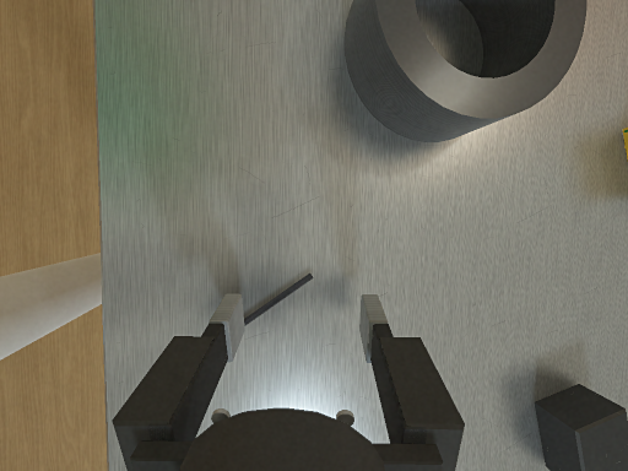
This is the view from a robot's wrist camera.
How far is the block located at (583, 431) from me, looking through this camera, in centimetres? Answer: About 18.8 centimetres
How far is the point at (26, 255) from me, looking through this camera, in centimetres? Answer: About 97.5 centimetres
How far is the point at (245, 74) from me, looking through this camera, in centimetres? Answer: About 16.6 centimetres
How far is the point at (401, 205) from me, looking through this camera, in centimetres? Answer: About 18.8 centimetres
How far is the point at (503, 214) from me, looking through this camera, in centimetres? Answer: About 20.2 centimetres
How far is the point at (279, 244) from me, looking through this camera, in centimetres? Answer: About 17.7 centimetres
